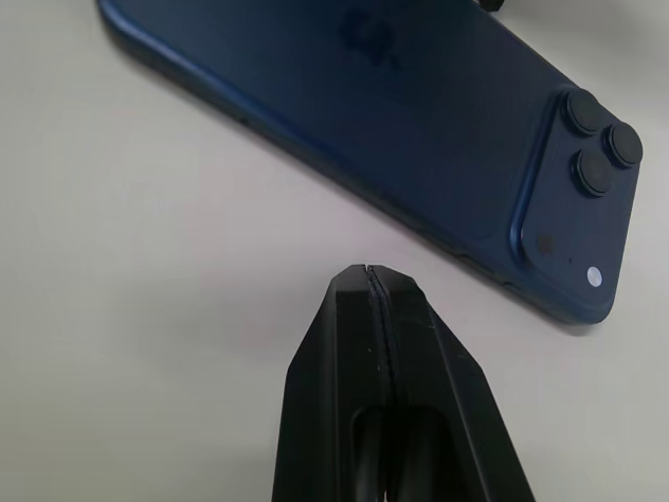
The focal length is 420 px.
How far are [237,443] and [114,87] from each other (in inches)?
3.46

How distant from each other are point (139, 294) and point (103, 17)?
0.07 metres

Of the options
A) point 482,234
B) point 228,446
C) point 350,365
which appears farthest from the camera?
point 482,234

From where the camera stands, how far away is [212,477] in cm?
8.4

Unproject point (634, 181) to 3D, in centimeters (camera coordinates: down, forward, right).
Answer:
(-2.5, 14.8, 10.7)

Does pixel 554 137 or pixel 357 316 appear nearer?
pixel 357 316

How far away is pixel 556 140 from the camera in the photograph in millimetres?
139

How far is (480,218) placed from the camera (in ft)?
0.40

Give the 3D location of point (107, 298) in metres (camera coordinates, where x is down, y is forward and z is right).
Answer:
(0.010, 0.089, -0.049)

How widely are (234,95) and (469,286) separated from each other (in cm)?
8.5

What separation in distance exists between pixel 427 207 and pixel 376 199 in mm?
14

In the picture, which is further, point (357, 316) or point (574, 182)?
point (574, 182)

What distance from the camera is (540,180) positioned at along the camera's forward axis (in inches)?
5.20

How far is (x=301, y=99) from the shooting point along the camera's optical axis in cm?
10.7

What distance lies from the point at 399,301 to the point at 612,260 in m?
0.10

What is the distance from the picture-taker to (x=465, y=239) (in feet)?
0.39

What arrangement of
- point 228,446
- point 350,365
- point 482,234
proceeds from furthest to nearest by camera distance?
point 482,234 → point 228,446 → point 350,365

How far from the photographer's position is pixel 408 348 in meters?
0.06

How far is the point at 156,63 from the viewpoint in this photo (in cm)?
9.9

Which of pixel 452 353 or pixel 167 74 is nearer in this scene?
pixel 452 353

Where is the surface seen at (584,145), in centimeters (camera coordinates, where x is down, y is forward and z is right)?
(-3.6, 14.3, 8.6)

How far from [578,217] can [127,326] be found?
0.13 m

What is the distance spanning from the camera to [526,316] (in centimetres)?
13.2
